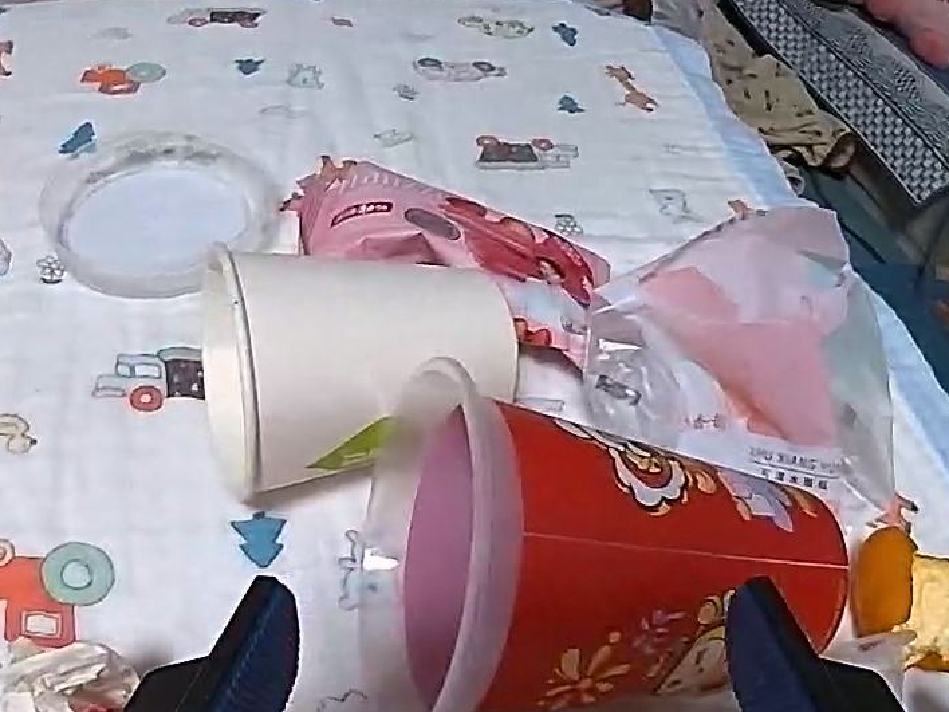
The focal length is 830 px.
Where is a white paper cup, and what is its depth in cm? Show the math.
Location: (349, 366)
Edge pixels: (355, 261), (366, 467)
Apparent size = √((366 - 355)² + (467 - 261)²) = 206 px
Actual size ≈ 5.8 cm
Depth = focal length × actual size / apparent size = 830 × 5.8 / 206 = 23.4 cm
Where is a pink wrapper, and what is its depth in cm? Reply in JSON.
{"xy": [429, 232], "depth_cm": 27.0}
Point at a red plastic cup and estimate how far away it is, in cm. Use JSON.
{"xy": [590, 583], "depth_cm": 16.3}
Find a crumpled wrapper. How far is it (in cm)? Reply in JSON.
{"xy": [40, 691], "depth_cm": 14.5}
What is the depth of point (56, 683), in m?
0.148
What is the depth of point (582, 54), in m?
0.497
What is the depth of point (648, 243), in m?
0.371
